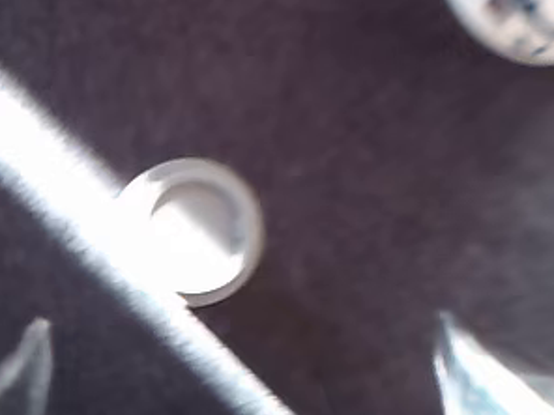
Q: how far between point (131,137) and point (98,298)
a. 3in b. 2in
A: b
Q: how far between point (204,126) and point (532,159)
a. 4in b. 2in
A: a
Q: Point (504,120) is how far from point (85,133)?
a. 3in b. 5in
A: b
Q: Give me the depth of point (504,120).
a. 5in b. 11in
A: b
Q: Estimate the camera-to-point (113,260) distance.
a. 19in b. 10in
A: b
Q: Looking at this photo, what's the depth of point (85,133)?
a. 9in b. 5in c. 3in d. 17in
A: a
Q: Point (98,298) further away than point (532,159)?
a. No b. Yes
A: a
